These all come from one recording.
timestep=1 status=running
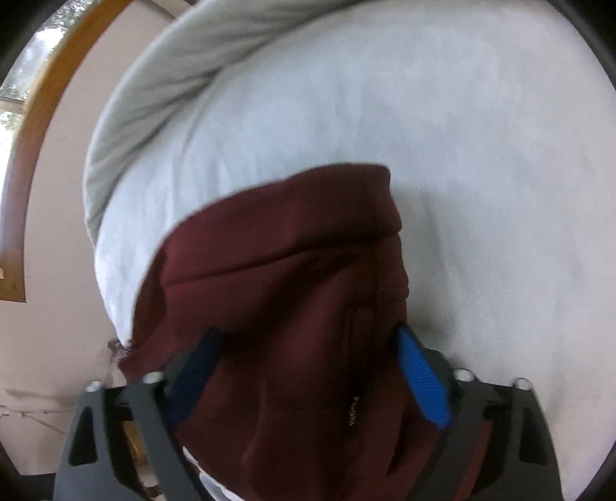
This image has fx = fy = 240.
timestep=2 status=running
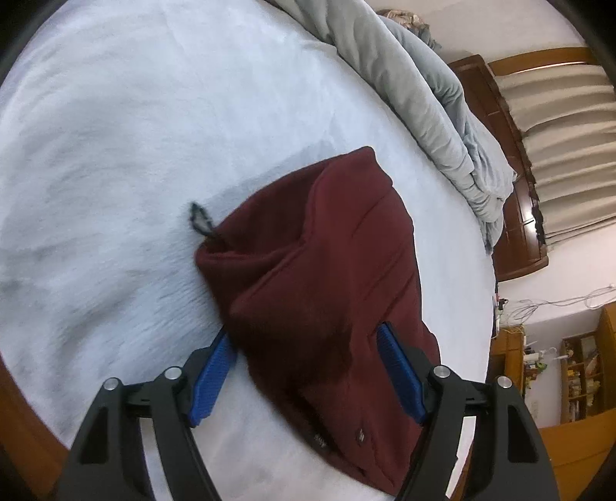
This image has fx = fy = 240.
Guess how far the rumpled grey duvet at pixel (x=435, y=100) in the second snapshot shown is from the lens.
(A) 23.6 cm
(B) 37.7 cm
B
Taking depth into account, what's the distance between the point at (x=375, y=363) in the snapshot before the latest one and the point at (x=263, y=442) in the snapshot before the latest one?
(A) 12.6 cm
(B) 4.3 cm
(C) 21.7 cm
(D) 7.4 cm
D
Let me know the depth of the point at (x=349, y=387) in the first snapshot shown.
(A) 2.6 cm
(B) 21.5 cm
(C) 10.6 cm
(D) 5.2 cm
C
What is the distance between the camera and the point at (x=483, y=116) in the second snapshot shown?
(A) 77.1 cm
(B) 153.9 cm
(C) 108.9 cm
C
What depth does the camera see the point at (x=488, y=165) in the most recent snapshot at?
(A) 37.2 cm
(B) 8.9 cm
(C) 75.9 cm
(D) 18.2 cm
C
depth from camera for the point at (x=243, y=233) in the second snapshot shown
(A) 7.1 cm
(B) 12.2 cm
B
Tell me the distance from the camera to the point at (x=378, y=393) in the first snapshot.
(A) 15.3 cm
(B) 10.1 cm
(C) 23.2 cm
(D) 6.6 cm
B
